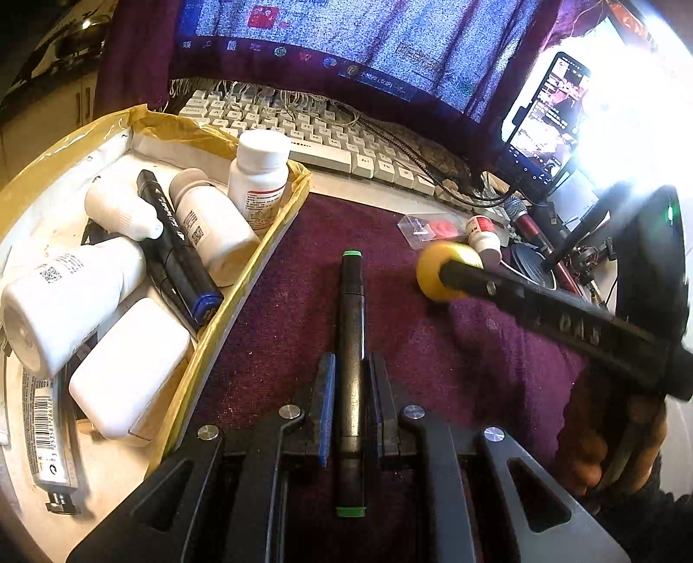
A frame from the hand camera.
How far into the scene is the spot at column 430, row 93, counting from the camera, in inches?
About 9.7 in
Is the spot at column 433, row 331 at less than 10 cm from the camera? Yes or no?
No
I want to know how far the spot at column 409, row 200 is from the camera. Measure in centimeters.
About 25.8 cm
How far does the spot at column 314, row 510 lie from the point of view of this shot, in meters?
About 0.086 m
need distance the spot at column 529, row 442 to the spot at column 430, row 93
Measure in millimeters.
About 373 mm
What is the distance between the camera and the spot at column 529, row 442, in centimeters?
About 14.2 cm
